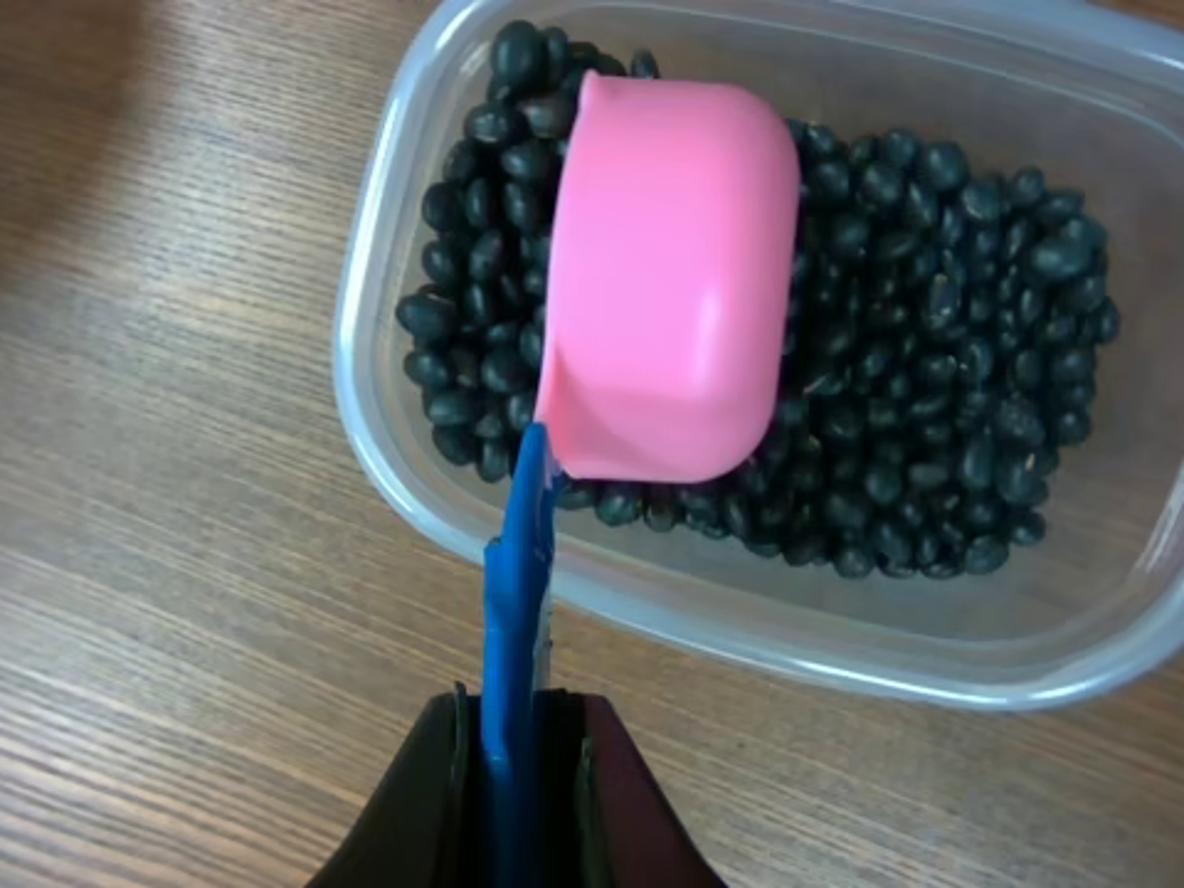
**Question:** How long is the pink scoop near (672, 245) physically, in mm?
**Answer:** 67 millimetres

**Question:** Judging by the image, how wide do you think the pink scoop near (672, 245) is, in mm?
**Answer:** 38 millimetres

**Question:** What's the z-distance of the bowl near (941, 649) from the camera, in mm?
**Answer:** 141 millimetres

